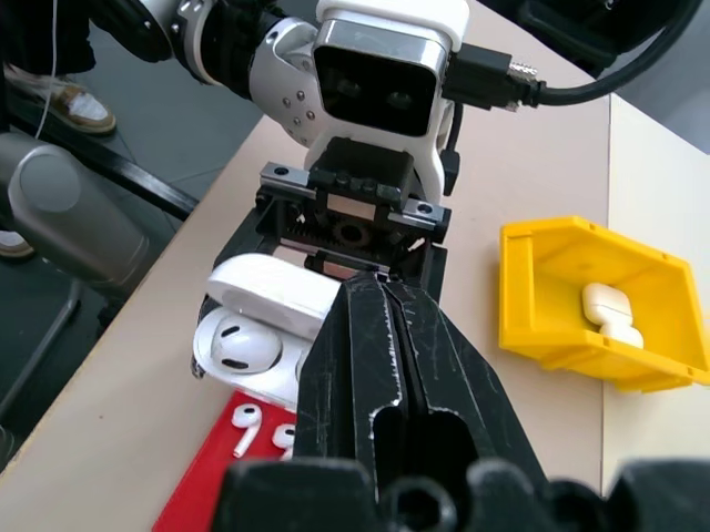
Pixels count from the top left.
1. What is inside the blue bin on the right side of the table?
The bin is yellow, not blue, and it holds a small white object with rounded edges.
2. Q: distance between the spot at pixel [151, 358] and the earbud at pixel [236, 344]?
Estimated: 7.4 inches.
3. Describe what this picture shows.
A robot arm's gripper holds an open white earbud case over a table, with a red box underneath and a yellow bin to the right, while a black gripper reaches in from the bottom.
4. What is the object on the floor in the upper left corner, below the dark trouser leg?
A shoe
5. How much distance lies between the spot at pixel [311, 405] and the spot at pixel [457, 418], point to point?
Around 0.8 inches.
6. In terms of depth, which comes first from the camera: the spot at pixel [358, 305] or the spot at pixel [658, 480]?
The spot at pixel [658, 480] is closest.
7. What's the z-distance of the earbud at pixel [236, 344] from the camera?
Estimated at 4.8 inches.
